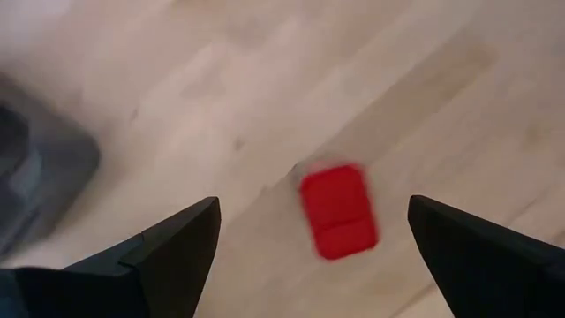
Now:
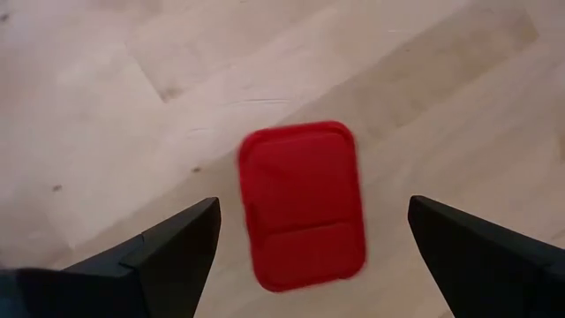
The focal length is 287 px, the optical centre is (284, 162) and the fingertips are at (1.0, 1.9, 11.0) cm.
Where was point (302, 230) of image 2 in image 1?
[340, 226]
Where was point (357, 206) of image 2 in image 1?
[368, 209]
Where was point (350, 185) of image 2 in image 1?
[362, 199]
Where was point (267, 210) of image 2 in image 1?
[320, 217]
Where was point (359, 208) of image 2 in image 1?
[369, 209]
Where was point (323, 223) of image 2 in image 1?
[350, 221]
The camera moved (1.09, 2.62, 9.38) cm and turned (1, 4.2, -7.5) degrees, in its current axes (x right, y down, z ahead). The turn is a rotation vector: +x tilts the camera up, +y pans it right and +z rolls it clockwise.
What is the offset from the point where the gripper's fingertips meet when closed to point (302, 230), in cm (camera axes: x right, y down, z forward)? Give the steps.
Same point in image 1: (340, 226)
Lens distortion: small
Without the rotation = (340, 226) rotated by (-1, -4.2, 7.5) degrees = (310, 236)
Shift in x = 310 - 302 = 8 px, too small to triangulate
Estimated depth ≈ 11.0 cm
Right of the camera = (x - centre x) × depth / focal length = (302 - 284) × 11.0 / 287 = 0.7 cm
Down from the camera = (y - centre y) × depth / focal length = (230 - 162) × 11.0 / 287 = 2.6 cm
From the fingertips = (right, down, depth) - fingertips = (0.7, 2.6, 11.0) - (1.0, 1.9, 11.0) = (-0.3, 0.7, 0.0) cm
Would closing now pinch that exact spot? yes
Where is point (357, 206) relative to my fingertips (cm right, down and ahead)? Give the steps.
Same point in image 1: (368, 209)
Lens distortion: small
Without the rotation = (368, 209) rotated by (-1, -4.2, 7.5) degrees = (339, 222)
Shift in x = 339 - 357 = -18 px
Pixels from centre = 339 - 284 = 55 px
Depth = (focal length × move right - pixels from centre × move ahead) / shift = (287 × 1.09 - 55 × 9.38) / (-18) = (312.83 - 515.9) / (-18) = -203.07 / (-18) = 11.3 cm
Right of the camera = (x - centre x) × depth / focal length = (357 - 284) × 11.3 / 287 = 2.9 cm
Down from the camera = (y - centre y) × depth / focal length = (206 - 162) × 11.3 / 287 = 1.7 cm
From the fingertips = (right, down, depth) - fingertips = (2.9, 1.7, 11.3) - (1.0, 1.9, 11.0) = (1.9, -0.2, 0.3) cm
Would closing now pinch that exact spot? yes
